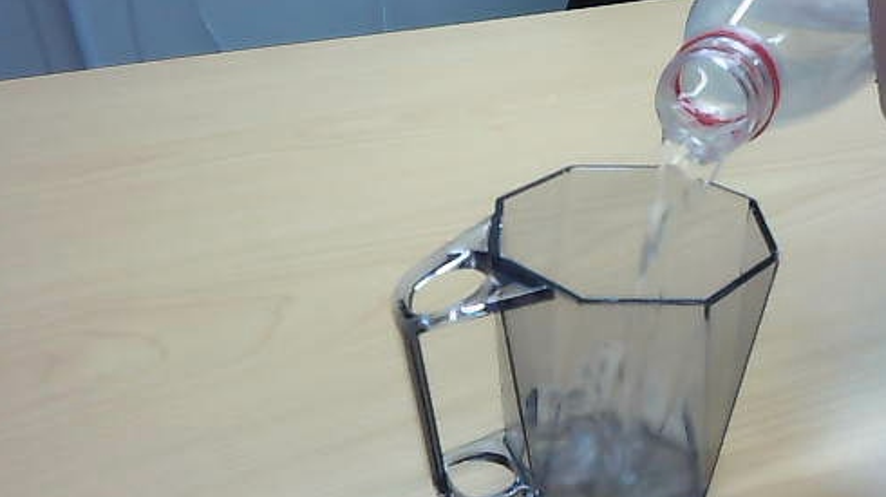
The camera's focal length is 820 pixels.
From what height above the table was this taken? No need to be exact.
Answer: It's 22 centimeters up.
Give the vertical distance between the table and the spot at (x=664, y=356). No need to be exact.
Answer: It's 8 centimeters up.
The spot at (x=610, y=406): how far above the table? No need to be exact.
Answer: Its height is 6 centimeters.
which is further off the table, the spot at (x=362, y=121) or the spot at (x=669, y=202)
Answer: It's the spot at (x=669, y=202).
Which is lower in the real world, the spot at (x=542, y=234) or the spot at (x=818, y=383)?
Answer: It's the spot at (x=818, y=383).
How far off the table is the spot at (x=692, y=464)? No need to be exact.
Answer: It's 4 centimeters up.
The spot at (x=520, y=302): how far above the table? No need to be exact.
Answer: It's 10 centimeters up.
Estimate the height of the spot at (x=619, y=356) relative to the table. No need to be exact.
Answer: It's 8 centimeters up.
